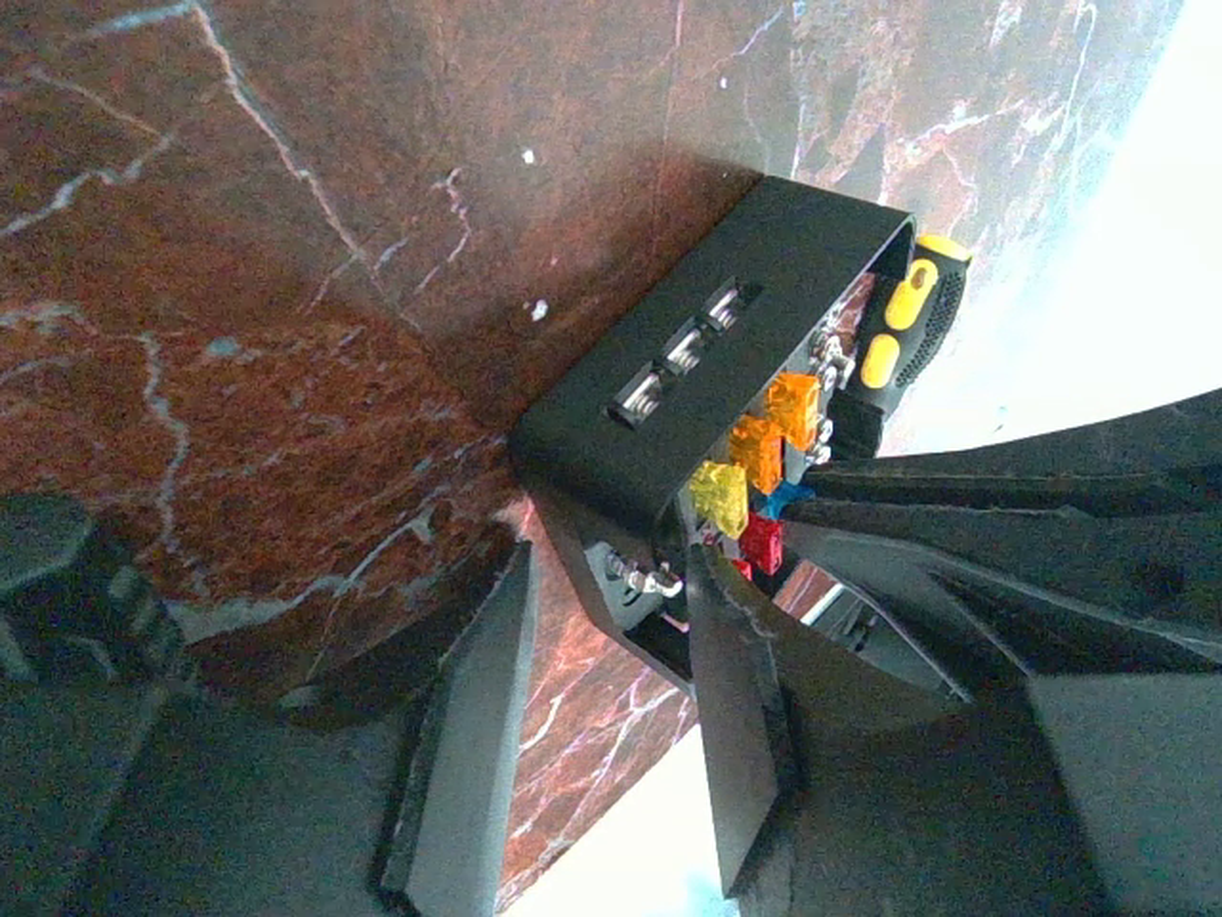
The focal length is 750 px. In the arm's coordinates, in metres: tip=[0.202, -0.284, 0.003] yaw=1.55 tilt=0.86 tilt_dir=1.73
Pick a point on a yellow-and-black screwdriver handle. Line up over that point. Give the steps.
Yellow-and-black screwdriver handle: at (909, 314)
Going straight down, the gripper lands at: (582, 550)
Offset right in the image ~ 0.144 m
Offset up in the image ~ -0.010 m (measured in the arm's xy plane; from this camera angle, the point appears above the landing spot)
Image right, in the arm's axes = (cos(yaw), sin(yaw)) = (cos(1.55), sin(1.55)) = (0.021, 1.000)
Image up, in the arm's axes = (-sin(yaw), cos(yaw)) = (-1.000, 0.021)
Move = offset right * image right + offset up * image up = 0.144 * (0.021, 1.000) + (-0.010) * (-1.000, 0.021) = (0.013, 0.144) m
Goal = tip + move = (0.202, -0.284) + (0.013, 0.144) = (0.215, -0.140) m
Distance to move = sqrt(0.013**2 + 0.144**2) = 0.145 m
Lined up before the move (within 0.02 m)? 0.145 >= 0.02, so no
